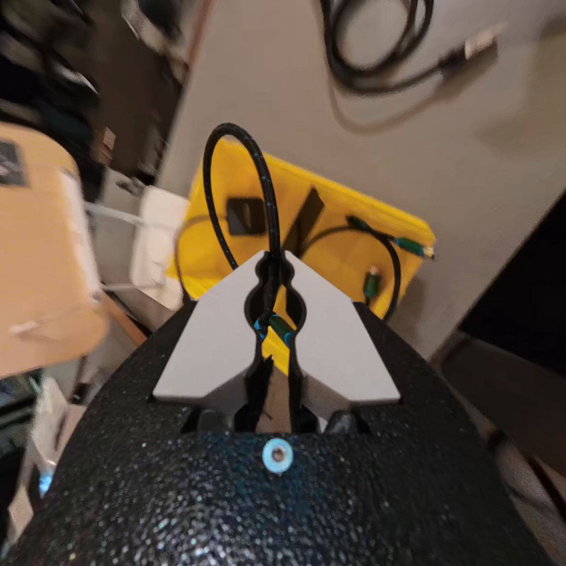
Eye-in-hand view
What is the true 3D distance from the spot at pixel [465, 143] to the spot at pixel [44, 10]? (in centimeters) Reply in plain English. About 286.3 cm.
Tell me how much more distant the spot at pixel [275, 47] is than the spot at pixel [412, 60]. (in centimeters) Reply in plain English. That's about 7.5 cm.
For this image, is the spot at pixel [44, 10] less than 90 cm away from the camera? No
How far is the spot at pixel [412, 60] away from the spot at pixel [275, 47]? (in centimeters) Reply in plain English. About 20.7 cm, straight-line.
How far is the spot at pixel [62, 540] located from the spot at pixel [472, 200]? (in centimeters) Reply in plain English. Estimated: 38.3 cm.
